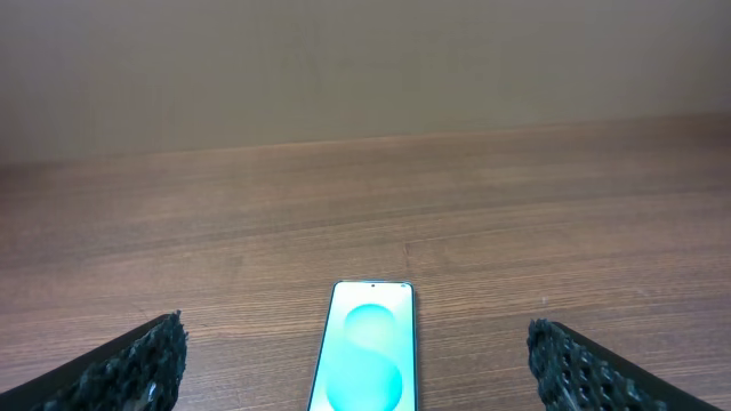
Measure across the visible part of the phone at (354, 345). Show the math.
Physical size ~ 7.0 cm
Edge pixels: (321, 345), (416, 345)
Apparent size = 416 - 321 = 95 px
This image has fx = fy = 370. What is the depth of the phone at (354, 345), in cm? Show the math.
Distance from the camera = focal length * physical size / apparent size = 370 * 7.0 / 95 = 27.3 cm
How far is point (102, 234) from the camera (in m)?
0.405
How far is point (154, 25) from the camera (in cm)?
48.9
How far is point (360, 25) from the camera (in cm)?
51.8
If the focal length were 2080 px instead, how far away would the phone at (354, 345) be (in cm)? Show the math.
Distance from the camera = focal length * physical size / apparent size = 2080 * 7.0 / 95 = 153.3 cm
